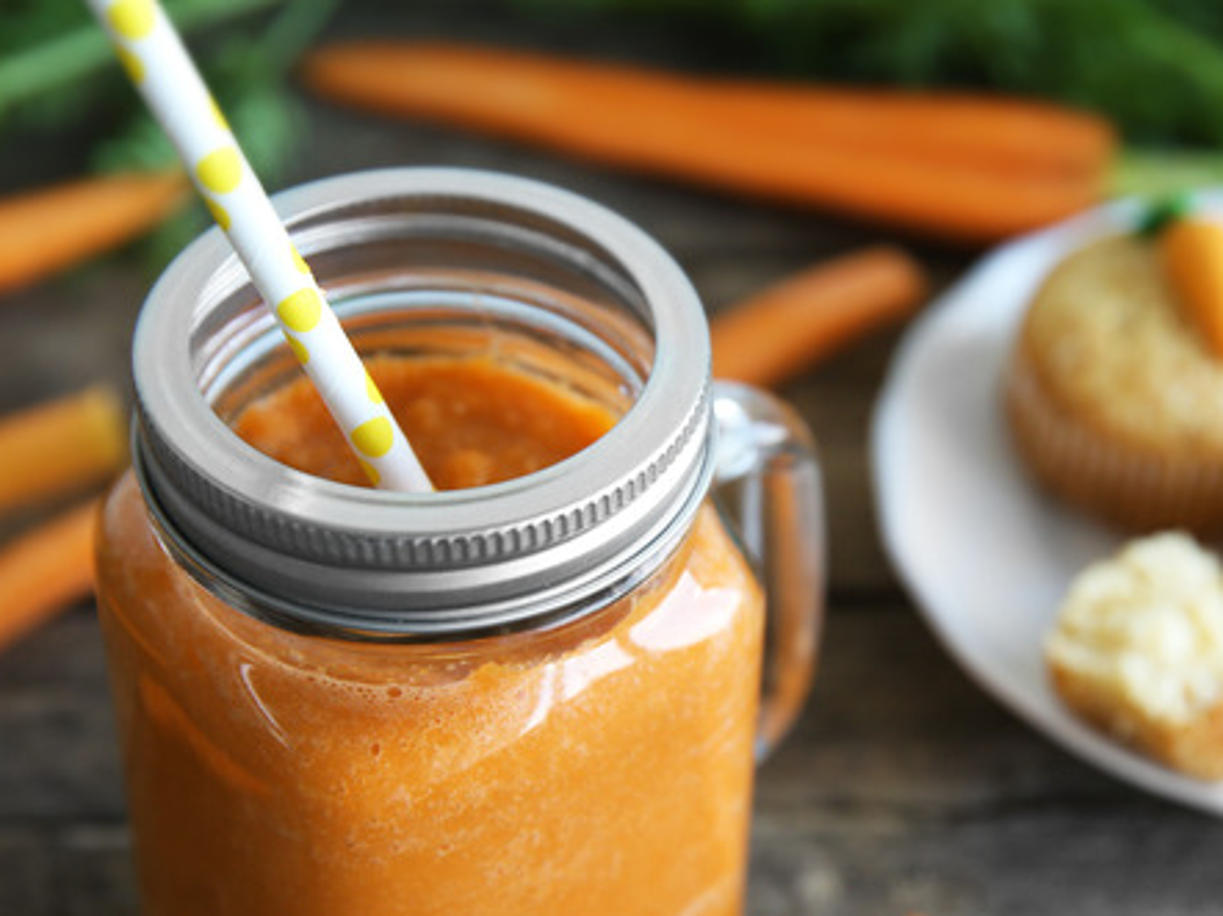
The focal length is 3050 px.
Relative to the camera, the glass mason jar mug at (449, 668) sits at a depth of 16.1 inches.
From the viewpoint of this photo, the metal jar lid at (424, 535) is 15.3 inches away.
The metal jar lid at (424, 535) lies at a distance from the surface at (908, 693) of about 6.9 inches.
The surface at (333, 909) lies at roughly 16.8 inches from the camera.
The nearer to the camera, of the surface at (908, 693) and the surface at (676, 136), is the surface at (908, 693).
